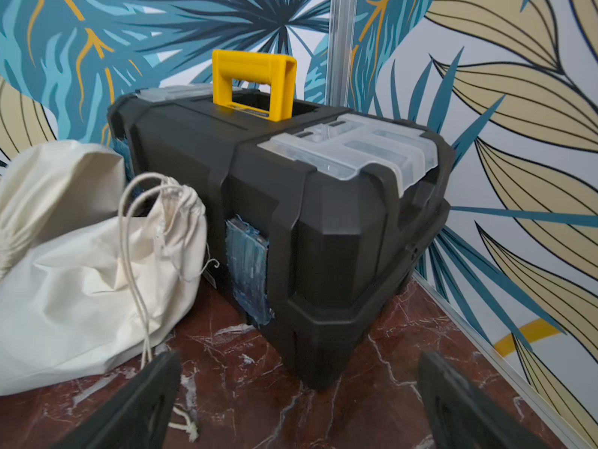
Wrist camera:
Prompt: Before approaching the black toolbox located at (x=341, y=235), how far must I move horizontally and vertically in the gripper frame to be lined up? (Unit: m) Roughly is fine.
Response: right 0.02 m, up 0.02 m

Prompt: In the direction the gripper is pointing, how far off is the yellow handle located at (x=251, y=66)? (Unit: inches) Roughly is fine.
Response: 9 in

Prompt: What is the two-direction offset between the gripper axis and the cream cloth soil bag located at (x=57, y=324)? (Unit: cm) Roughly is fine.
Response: left 19 cm, down 7 cm

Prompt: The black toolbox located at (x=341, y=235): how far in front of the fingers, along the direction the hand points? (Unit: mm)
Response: 54 mm

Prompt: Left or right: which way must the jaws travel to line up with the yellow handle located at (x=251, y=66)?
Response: left

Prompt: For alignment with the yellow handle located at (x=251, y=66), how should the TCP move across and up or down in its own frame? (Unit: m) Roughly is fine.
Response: left 0.05 m, up 0.10 m

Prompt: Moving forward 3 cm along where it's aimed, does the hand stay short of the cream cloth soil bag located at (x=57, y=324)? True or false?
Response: true

